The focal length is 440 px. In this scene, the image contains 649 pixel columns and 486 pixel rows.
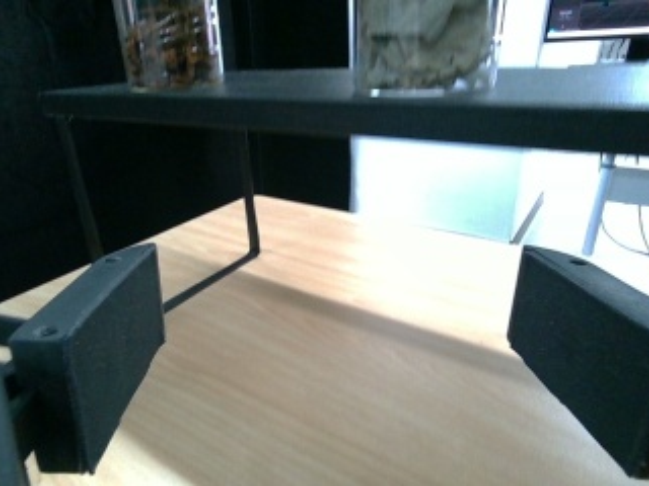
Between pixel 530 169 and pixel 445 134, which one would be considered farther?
pixel 530 169

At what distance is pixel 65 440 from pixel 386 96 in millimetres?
170

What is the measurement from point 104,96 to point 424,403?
0.304 meters

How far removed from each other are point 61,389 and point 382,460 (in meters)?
0.256

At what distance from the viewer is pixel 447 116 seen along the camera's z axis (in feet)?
0.548

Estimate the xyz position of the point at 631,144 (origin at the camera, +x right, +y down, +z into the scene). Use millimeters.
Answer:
(95, -30, 141)

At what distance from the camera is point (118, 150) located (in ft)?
4.222

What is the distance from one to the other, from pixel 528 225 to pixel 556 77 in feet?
6.895

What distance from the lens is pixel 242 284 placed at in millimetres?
482

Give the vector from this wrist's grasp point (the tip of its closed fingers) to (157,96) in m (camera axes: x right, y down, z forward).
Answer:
(-0.099, -0.092, 0.137)

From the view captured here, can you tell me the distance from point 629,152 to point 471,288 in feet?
1.099

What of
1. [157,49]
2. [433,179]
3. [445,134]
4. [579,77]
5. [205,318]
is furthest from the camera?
[433,179]

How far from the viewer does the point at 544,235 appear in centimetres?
209.1

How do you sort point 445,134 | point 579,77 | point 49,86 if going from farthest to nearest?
1. point 49,86
2. point 579,77
3. point 445,134

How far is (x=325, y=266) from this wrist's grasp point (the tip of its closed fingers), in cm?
40.5

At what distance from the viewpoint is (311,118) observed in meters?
0.198

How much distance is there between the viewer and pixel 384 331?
0.401 metres

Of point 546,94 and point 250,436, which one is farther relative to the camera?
point 250,436

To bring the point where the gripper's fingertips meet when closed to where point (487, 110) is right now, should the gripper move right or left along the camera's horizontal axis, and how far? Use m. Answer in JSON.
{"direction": "right", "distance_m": 0.056}

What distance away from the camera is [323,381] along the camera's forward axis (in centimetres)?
34.2

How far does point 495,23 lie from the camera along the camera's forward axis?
185mm

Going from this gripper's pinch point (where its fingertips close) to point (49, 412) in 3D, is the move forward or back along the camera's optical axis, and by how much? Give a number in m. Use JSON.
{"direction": "back", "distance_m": 0.051}

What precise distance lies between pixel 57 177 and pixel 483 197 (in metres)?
1.546

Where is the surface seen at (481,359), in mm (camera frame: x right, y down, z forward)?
(126, 94, 364)

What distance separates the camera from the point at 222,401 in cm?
32.3

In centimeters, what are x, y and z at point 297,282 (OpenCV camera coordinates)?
(-3.1, 4.3, 48.2)
